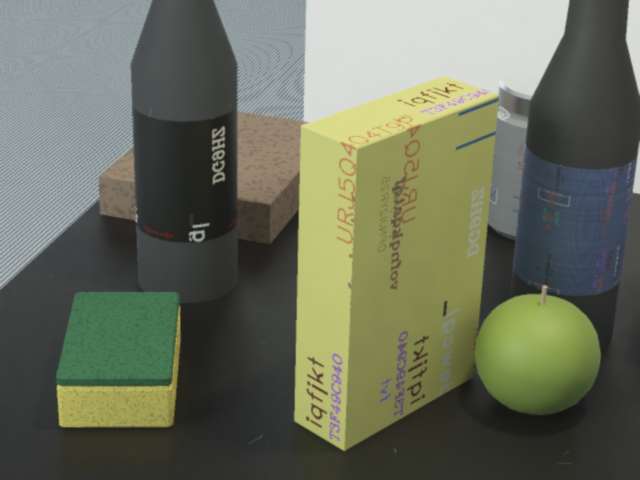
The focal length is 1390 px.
Looking from the camera, how much further away is the surface at (105, 15) than the surface at (148, 405), in mm?

The surface at (105, 15) sits 3241 millimetres further back.

Work out whether the surface at (319, 298) or the surface at (245, 11) is the more distant one.

The farther one is the surface at (245, 11).

Along the optical axis, what's the offset from the box located at (391, 255) to the surface at (230, 185), in mm?

Depth difference is 141 millimetres.

Find the distance between the surface at (291, 335) and the camera. In mm, please.

That's 790 millimetres.

